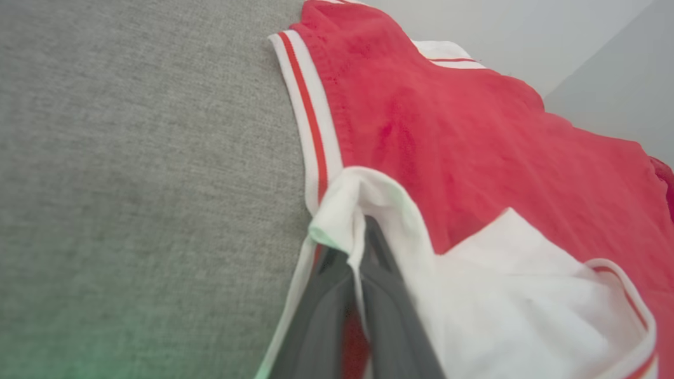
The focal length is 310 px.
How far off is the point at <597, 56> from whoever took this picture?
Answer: 20 in
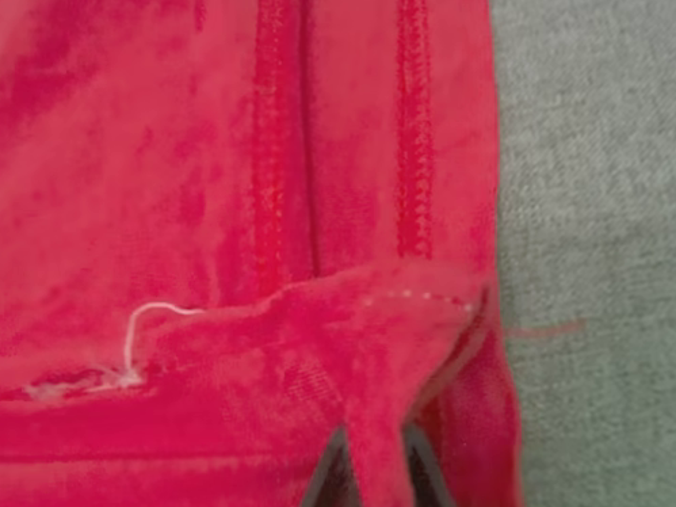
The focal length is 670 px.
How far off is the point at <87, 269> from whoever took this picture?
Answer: 5 in
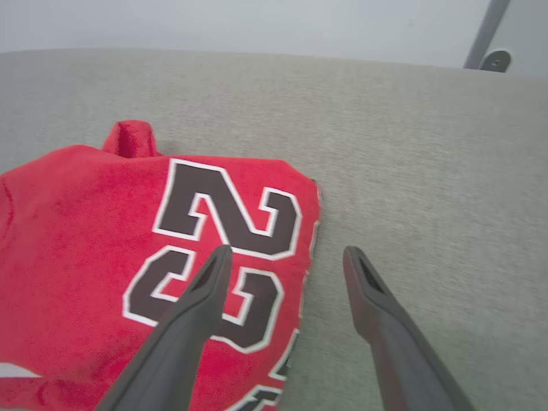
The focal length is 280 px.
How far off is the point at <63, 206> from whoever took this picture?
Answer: 7 in
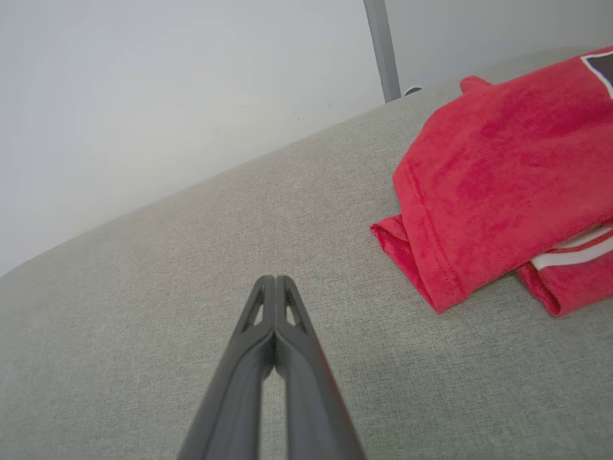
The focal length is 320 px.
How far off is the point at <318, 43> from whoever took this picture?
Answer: 23 in
